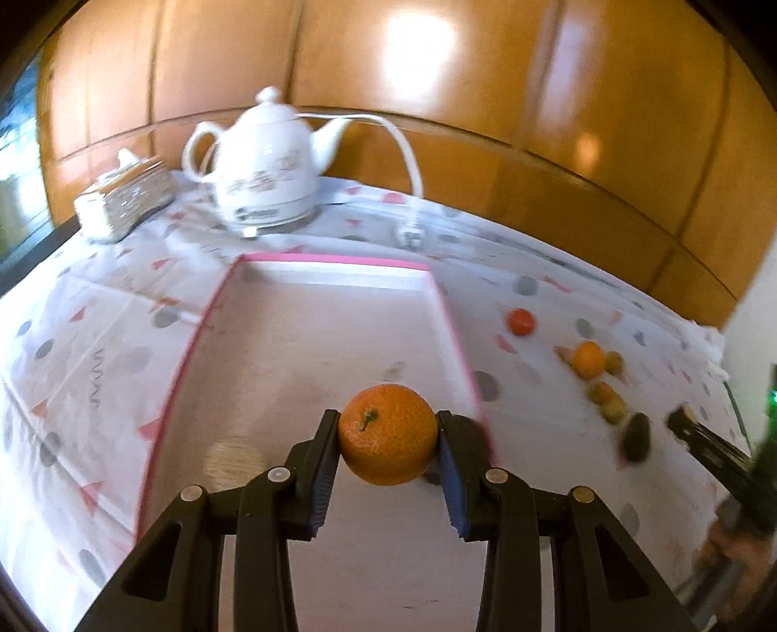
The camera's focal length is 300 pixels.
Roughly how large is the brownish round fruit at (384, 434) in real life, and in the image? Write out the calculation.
Real size ≈ 3.5 cm
Edges: (339, 439), (437, 430)
Apparent size = sqrt((437 - 339)^2 + (439 - 430)^2) = 98 px
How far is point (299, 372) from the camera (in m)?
0.202
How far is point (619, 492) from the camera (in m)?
0.167
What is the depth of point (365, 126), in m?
0.379
